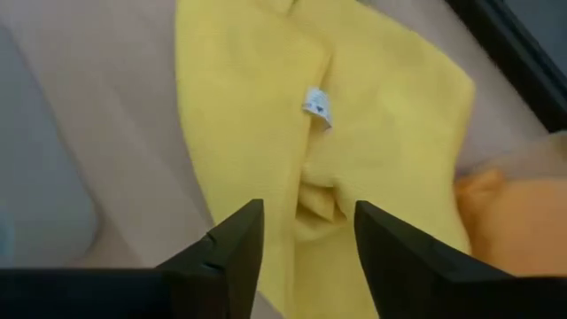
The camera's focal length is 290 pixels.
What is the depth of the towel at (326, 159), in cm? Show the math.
True size ≈ 16.8 cm
Opposite edges: (192, 159), (454, 159)
Size in pixels = 454 − 192 = 262 px
Distance = focal length × true size ÷ size in pixels = 290 × 16.8 ÷ 262 = 18.6 cm
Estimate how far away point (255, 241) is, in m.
0.085
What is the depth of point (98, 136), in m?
0.189
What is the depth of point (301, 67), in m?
0.185
